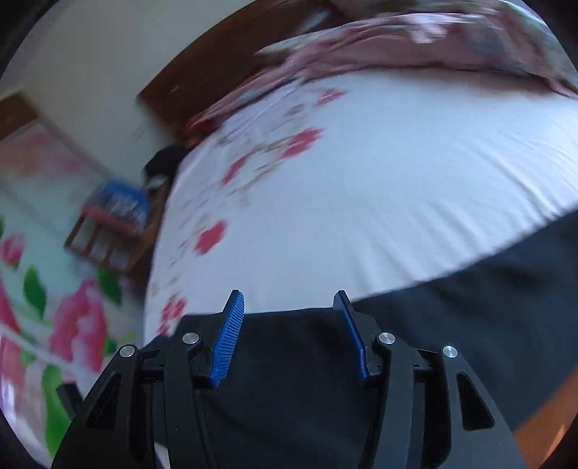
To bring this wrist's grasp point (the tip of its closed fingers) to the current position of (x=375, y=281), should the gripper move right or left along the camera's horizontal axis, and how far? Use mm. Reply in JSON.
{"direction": "right", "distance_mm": 87}

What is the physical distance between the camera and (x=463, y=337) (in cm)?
13.5

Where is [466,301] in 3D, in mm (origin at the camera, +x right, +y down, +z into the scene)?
(158, 53, 147)

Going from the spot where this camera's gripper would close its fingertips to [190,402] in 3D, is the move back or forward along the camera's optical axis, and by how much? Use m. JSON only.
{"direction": "back", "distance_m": 0.083}

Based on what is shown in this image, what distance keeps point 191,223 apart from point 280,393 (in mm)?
404

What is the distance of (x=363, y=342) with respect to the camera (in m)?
0.076

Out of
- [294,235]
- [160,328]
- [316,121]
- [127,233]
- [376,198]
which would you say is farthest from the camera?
[127,233]

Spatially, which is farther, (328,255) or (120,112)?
(120,112)

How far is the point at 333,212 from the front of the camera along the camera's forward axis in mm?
285

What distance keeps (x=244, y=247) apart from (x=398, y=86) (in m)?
0.475

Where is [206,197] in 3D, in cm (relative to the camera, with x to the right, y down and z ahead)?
(-19.4, -10.5, 49.9)

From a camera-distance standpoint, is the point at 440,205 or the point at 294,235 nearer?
the point at 440,205

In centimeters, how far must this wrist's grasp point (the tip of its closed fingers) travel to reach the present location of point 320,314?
10.6

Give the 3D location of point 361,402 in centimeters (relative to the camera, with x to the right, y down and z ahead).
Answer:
(6.4, 14.2, 15.2)

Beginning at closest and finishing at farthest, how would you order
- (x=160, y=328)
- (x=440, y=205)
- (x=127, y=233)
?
(x=440, y=205)
(x=160, y=328)
(x=127, y=233)

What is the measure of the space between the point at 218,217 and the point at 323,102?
37.8 centimetres

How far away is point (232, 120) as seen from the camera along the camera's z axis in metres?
0.760

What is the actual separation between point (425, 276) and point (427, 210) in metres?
0.080

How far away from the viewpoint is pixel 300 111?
0.503 m

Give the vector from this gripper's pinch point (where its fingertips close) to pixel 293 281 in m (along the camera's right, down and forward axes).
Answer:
(0.004, 0.011, 0.134)

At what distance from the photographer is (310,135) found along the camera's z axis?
415mm

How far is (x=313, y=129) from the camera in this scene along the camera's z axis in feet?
1.397

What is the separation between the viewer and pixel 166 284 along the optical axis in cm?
40.2

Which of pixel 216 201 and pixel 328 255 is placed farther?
pixel 216 201

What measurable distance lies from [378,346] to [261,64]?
4.883 feet

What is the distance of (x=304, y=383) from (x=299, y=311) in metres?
0.079

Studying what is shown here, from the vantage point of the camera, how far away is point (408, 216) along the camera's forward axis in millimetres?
229
